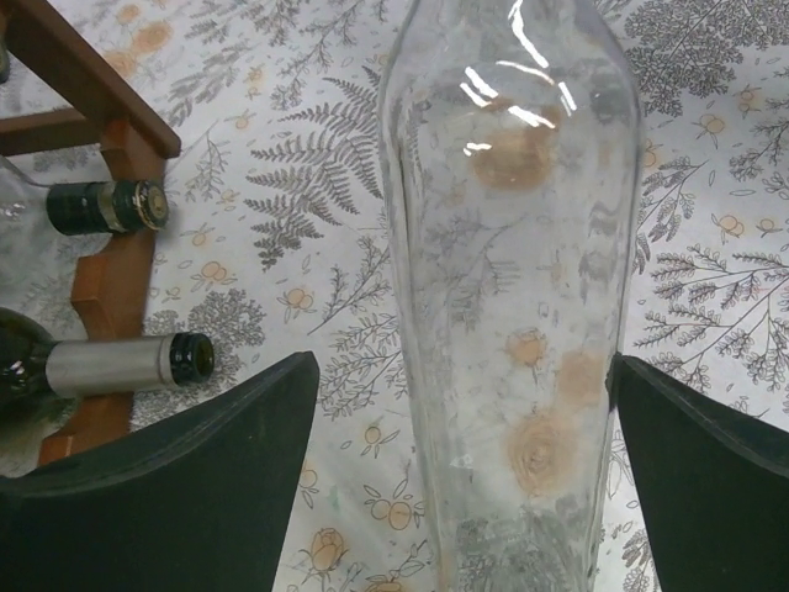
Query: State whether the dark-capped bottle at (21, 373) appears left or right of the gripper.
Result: left
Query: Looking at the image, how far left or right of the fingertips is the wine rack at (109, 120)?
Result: left: 8.6 inches
